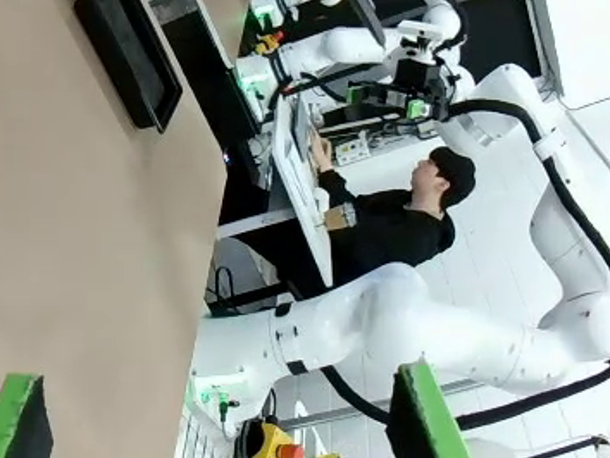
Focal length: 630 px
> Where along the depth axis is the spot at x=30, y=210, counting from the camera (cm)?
44.6 cm
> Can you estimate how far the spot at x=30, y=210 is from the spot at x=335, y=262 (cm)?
202.2 cm
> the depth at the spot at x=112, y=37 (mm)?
621 mm
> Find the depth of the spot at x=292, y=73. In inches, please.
74.6 in
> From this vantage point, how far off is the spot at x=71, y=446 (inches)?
16.2 in
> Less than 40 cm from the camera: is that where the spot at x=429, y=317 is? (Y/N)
N
